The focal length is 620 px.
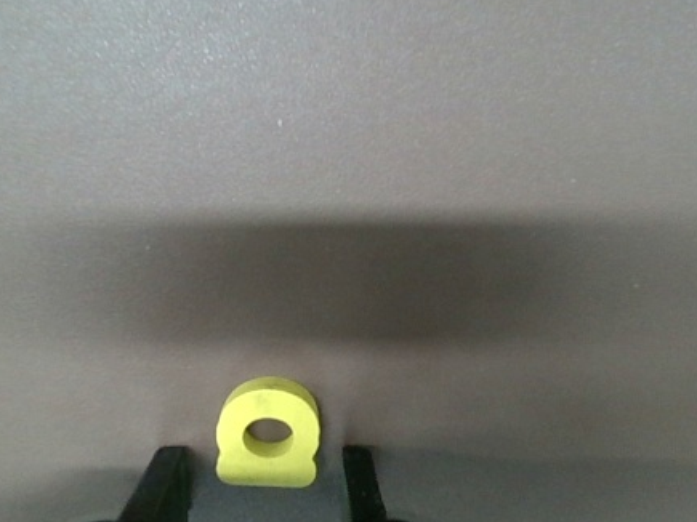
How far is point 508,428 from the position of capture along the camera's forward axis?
0.161m

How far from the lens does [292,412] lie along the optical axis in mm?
146

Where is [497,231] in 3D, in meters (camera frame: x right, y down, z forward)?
(0.035, -0.007, 0.150)

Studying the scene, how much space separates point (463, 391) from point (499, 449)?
19 millimetres

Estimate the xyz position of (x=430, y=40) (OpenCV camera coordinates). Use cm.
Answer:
(1.8, -5.0, 14.0)

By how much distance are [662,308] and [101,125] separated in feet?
0.463

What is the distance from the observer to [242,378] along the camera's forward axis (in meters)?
0.152

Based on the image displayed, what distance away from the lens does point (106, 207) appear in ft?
0.461

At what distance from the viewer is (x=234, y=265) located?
146 mm

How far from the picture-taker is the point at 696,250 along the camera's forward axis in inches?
6.13

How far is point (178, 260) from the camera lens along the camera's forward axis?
14.5 cm

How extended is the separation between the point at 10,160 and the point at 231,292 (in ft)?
0.194

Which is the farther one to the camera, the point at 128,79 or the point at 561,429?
the point at 561,429

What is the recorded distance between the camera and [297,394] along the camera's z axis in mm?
146

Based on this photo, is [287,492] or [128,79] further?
[287,492]

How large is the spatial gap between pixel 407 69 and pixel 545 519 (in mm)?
120

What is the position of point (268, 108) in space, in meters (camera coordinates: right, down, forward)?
(-0.018, -0.035, 0.140)

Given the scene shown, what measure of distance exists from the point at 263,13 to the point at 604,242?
9.6 centimetres

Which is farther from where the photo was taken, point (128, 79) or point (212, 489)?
point (212, 489)

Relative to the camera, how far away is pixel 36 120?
135 millimetres

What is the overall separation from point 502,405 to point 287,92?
0.093 metres
